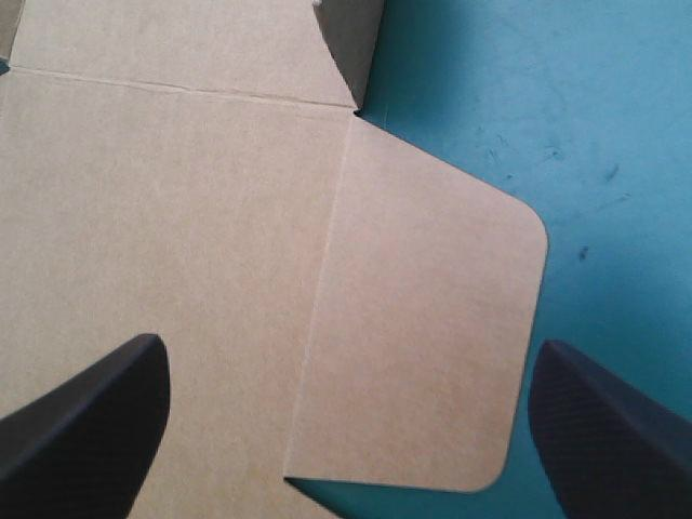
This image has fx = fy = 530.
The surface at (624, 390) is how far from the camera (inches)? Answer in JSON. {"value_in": 3.8}
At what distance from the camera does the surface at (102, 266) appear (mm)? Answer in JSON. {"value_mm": 331}
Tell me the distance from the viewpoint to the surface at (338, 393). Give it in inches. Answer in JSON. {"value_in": 10.0}
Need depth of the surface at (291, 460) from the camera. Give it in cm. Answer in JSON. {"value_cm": 26.3}
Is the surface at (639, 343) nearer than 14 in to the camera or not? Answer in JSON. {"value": true}
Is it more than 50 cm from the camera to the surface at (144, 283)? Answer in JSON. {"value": false}
